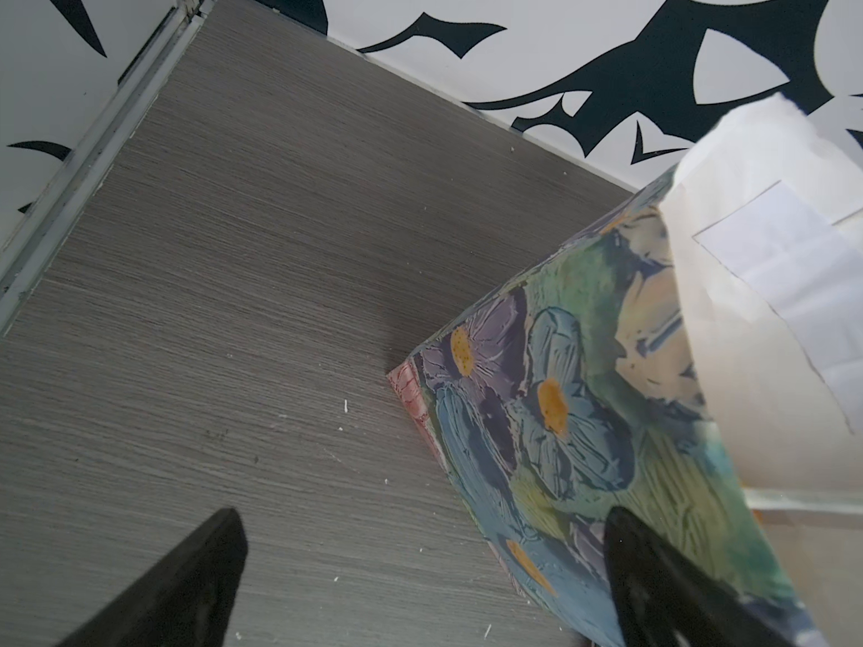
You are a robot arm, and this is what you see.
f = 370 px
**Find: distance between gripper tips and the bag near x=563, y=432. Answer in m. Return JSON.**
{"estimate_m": 0.067}

